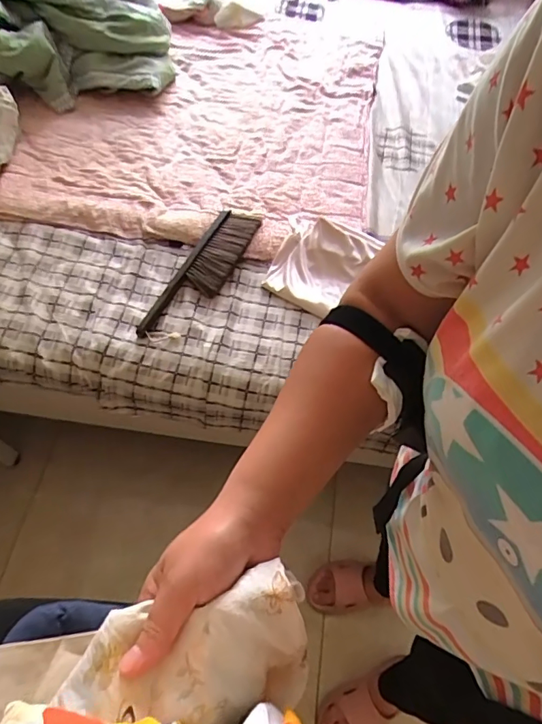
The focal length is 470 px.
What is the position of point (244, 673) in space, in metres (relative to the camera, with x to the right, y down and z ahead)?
(-0.015, 0.177, 0.265)

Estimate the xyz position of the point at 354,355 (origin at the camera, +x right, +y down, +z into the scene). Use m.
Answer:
(0.061, -0.005, 0.340)

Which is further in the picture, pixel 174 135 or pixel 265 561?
pixel 174 135

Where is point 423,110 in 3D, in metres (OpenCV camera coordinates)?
(0.464, -0.762, 1.414)

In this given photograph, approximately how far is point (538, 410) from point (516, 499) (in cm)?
4.7

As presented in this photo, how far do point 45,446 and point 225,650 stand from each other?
1335 millimetres

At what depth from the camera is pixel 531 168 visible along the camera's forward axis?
0.729 ft

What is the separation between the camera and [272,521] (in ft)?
1.013

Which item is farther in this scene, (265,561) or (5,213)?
(5,213)

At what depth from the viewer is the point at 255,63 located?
1570 millimetres

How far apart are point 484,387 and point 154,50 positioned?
5.118 feet

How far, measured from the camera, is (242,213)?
110.5 cm

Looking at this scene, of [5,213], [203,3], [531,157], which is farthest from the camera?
[203,3]

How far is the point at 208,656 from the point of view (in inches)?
10.18

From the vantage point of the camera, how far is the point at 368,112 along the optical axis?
137.3 cm

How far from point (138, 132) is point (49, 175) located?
0.285 meters

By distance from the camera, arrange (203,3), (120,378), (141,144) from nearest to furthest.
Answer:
(120,378)
(141,144)
(203,3)

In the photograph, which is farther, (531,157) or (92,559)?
(92,559)

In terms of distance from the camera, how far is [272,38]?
171.1 cm

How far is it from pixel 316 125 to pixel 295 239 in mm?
514

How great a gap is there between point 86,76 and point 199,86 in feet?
1.089

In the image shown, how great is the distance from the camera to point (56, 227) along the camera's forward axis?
3.471 feet

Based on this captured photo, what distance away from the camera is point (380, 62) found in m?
1.537
